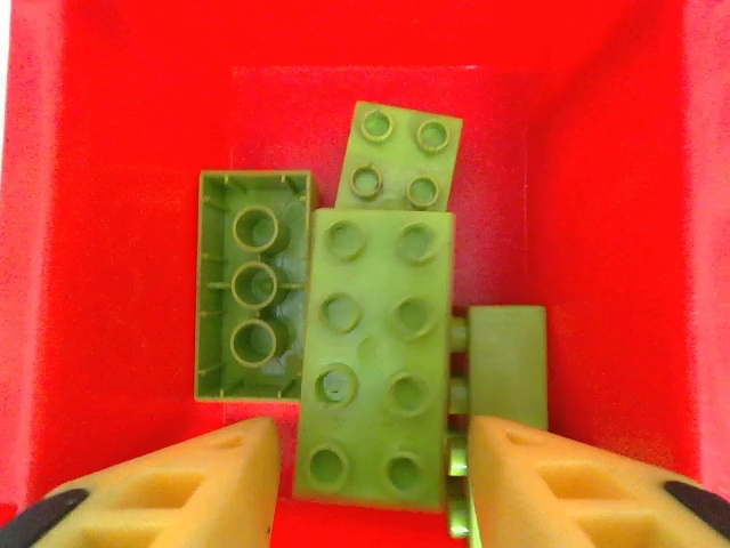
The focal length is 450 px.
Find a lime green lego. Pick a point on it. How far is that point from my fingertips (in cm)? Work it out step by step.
Where the fingertips would meet: at (373, 440), depth ≈ 9.4 cm
Lime green lego: at (399, 164), depth ≈ 11.5 cm
Ahead = object depth - fingertip depth = 11.5 - 9.4 = 2.1 cm
Right of the fingertips ≈ 0.7 cm
Down from the fingertips ≈ -6.3 cm
Straight-line distance = sqrt(ahead^2 + right^2 + down^2) = sqrt(2.1^2 + 0.7^2 + (-6.3)^2) = 6.7 cm
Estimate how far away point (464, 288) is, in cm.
13.1
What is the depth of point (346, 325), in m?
0.099
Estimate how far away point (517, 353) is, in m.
0.106
